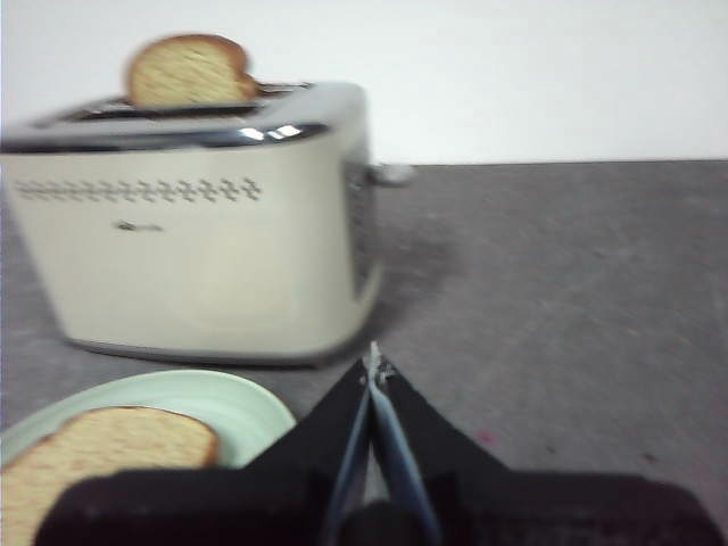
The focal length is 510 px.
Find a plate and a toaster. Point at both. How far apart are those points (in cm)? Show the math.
Plate: pixel (245, 411), depth ≈ 32.8 cm
Toaster: pixel (195, 251), depth ≈ 33.0 cm
Difference across the image ≈ 10.7 cm
Depth difference = 33.0 − 32.8 = 0.2 cm
Straight-line distance = √(difference across the image² + depth difference²) = √(10.7² + 0.2²) = 10.7 cm
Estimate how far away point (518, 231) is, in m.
0.55
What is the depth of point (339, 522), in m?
0.08
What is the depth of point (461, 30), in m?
0.67
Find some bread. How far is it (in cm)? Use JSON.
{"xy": [104, 449], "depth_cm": 29.4}
